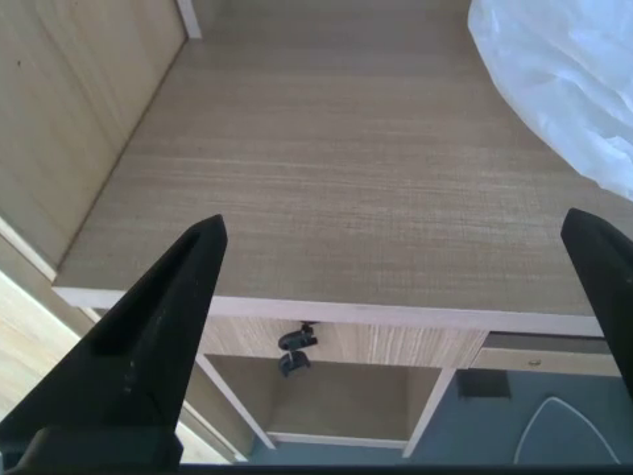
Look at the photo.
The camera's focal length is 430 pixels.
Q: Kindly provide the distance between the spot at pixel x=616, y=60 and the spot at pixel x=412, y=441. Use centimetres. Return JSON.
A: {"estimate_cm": 67.1}
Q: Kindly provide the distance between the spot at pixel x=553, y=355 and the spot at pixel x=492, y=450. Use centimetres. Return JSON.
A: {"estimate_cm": 63.9}
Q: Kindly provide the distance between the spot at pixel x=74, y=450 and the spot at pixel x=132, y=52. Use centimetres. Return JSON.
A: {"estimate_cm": 38.1}
